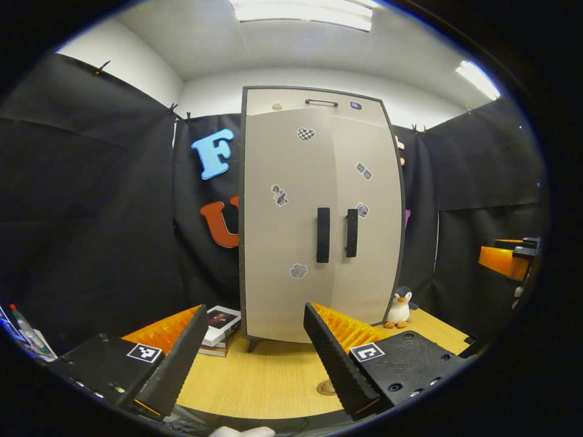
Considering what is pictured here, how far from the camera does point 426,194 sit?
3.714ft

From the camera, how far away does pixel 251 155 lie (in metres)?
0.51

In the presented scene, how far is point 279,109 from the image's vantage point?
0.53 m

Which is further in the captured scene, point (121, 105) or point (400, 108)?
point (400, 108)

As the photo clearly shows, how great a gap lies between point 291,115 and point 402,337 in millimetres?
582

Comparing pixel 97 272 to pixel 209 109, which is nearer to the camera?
pixel 97 272

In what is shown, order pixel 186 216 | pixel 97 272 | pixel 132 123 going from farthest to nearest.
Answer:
pixel 186 216
pixel 132 123
pixel 97 272

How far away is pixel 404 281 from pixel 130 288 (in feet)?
5.32

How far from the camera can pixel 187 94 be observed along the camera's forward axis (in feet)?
4.24

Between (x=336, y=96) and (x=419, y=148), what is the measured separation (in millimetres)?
1001

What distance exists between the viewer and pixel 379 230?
566mm

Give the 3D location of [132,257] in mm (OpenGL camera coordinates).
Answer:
(-724, -203, -668)

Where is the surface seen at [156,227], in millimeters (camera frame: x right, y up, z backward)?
(-701, -51, -857)

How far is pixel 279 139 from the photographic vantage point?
0.50 m

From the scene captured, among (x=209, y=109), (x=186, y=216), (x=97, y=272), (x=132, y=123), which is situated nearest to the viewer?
(x=97, y=272)

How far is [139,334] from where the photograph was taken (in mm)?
69

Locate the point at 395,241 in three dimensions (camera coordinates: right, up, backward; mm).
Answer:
(344, -81, -578)

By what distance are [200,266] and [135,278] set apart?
1.523 ft

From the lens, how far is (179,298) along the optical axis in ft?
3.27

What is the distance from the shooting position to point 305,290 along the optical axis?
53.3 cm

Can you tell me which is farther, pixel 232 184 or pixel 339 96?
pixel 232 184

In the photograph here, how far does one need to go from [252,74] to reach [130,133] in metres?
1.38

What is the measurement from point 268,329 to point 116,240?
2.424 ft
